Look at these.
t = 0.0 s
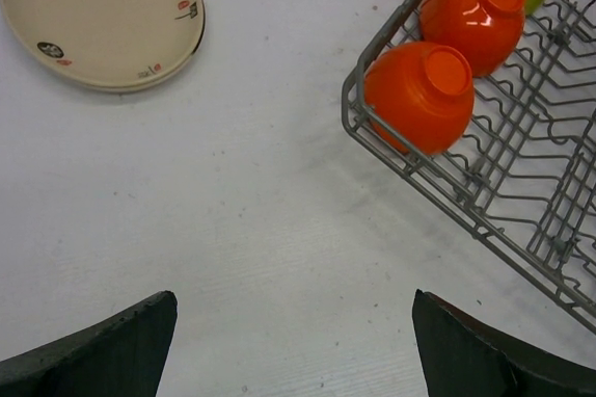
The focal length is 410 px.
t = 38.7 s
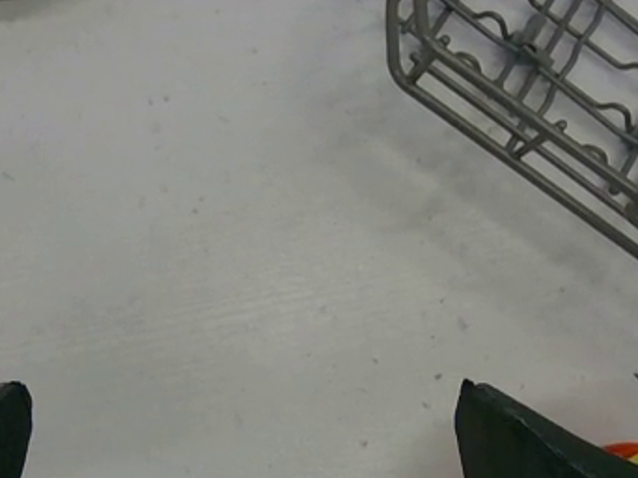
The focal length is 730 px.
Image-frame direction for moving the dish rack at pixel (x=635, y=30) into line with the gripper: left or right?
left

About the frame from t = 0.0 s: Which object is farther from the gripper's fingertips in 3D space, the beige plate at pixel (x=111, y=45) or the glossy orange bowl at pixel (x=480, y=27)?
the glossy orange bowl

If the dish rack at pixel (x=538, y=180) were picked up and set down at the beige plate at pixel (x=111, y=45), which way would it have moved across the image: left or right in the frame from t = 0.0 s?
left

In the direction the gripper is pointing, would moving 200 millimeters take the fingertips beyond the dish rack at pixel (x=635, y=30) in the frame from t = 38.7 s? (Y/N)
N

